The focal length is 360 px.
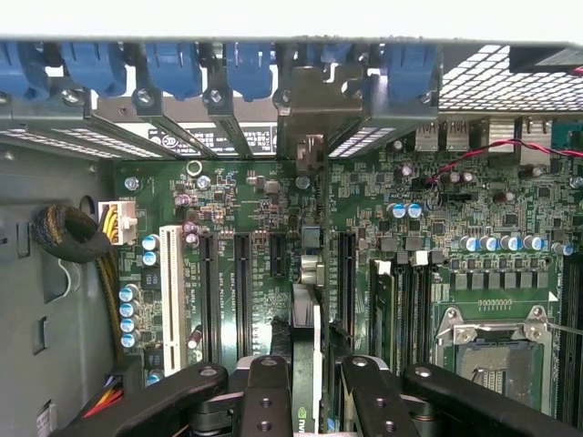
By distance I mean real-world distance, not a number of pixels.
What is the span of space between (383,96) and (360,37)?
40mm

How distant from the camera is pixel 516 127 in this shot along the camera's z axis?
18.8 cm

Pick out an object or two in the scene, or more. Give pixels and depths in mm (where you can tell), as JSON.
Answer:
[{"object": "green motherboard", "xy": [438, 227], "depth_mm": 218}, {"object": "gpu", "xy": [310, 315]}, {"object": "CPU socket", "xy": [492, 355], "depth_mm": 223}, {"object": "blue card latches", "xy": [246, 67], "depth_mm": 90}]

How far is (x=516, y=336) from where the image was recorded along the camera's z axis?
22.3 cm

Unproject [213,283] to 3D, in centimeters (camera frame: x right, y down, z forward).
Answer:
(-4.6, 3.6, 21.4)

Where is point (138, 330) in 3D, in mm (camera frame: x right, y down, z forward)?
(-90, 64, 211)

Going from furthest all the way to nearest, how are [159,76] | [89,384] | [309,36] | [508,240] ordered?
[508,240]
[89,384]
[159,76]
[309,36]

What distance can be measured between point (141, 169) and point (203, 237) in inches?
2.10

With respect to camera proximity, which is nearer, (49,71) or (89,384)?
(49,71)

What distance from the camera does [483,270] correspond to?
221 millimetres

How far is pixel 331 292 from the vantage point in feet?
0.708

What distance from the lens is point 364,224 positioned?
0.710 ft

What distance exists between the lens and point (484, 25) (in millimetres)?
64

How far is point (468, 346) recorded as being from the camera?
0.728 ft

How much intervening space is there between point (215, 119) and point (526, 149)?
0.548 feet

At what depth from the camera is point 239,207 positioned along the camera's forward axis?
0.213 meters

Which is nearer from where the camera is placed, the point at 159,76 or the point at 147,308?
the point at 159,76

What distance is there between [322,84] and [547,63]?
5.4 centimetres
